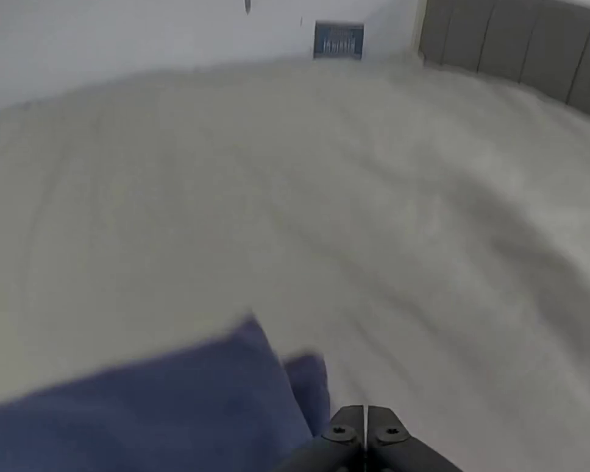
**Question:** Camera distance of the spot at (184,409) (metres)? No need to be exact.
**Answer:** ~0.17 metres.

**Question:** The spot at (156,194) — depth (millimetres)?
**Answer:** ~331 millimetres.

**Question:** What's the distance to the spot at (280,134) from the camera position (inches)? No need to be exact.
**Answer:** ~17 inches.

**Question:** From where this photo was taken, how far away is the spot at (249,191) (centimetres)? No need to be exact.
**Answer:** ~33 centimetres.

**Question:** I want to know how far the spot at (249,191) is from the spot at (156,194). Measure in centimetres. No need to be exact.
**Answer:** ~9 centimetres.

